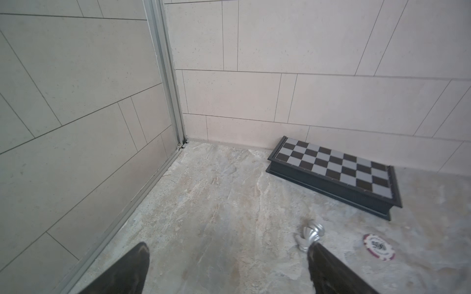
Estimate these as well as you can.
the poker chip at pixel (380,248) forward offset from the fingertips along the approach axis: 11.3 cm
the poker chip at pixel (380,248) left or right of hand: Right
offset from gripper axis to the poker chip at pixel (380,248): 25.5 cm right, 16.0 cm down
